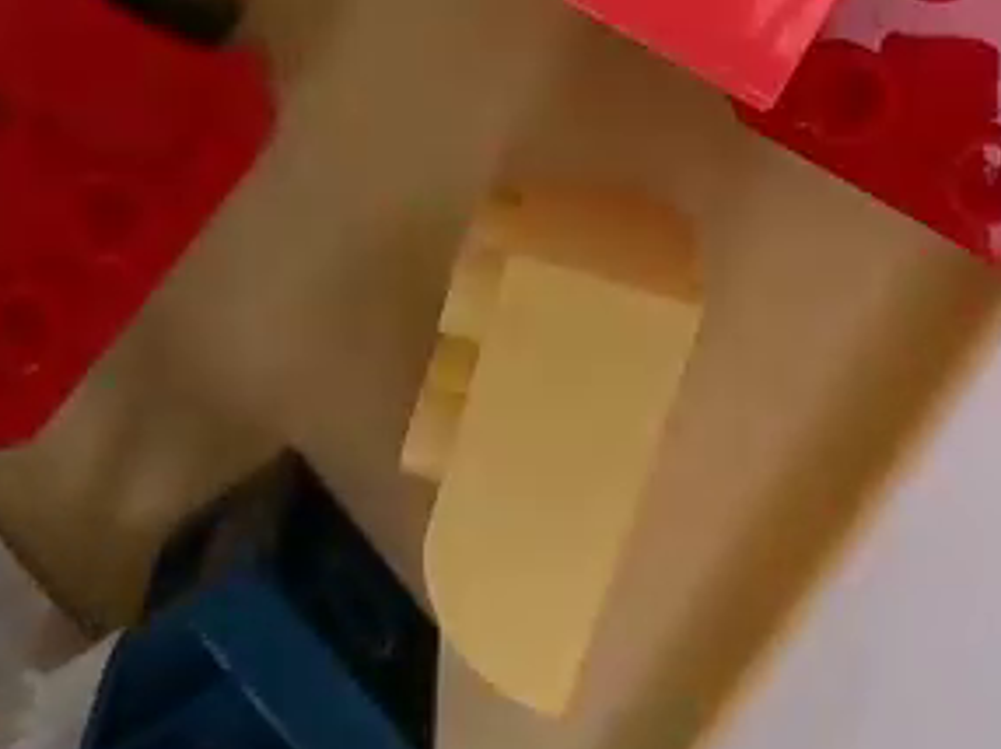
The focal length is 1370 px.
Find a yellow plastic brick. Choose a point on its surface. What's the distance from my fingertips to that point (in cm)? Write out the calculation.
Where the fingertips would meet: at (572, 701), depth ≈ 9.5 cm
Yellow plastic brick: at (572, 316), depth ≈ 13.2 cm
Ahead = object depth - fingertip depth = 13.2 - 9.5 = 3.7 cm
Right of the fingertips ≈ 0.0 cm
Down from the fingertips ≈ -2.4 cm
Straight-line distance = √(ahead² + right² + down²) = √(3.7² + 0.0² + (-2.4)²) = 4.4 cm
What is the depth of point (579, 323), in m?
0.132
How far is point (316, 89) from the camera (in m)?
0.158
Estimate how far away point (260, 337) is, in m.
0.166
